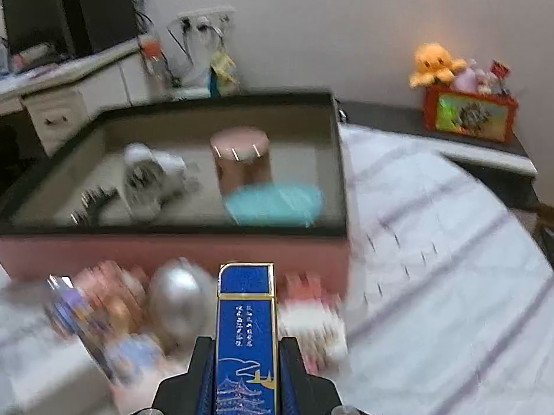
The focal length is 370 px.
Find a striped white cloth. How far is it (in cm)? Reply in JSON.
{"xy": [428, 326], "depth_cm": 19.7}
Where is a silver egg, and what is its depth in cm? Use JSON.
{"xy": [180, 302], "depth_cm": 19.9}
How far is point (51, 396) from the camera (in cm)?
15.7
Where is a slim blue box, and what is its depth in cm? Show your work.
Pixel: (246, 373)
Edge pixels: (215, 379), (277, 379)
Span in the image = 277 − 215 = 62 px
Real span ≈ 1.7 cm
Distance = focal length × real span / span in the image = 370 × 1.7 / 62 = 10.1 cm
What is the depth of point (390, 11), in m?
1.00
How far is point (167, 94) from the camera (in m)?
1.41
